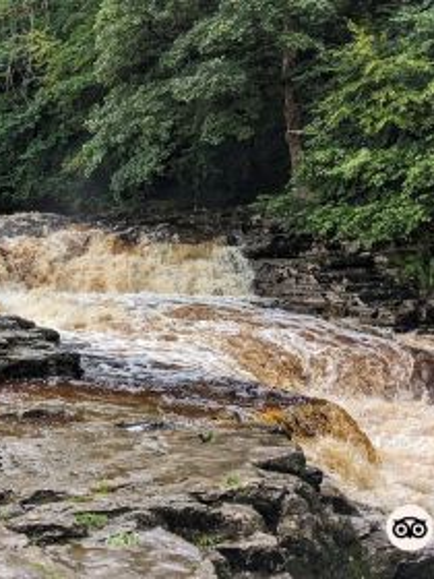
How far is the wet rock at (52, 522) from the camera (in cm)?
373.0
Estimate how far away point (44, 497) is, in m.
4.164
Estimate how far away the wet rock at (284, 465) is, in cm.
476.2
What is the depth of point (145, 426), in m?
5.684
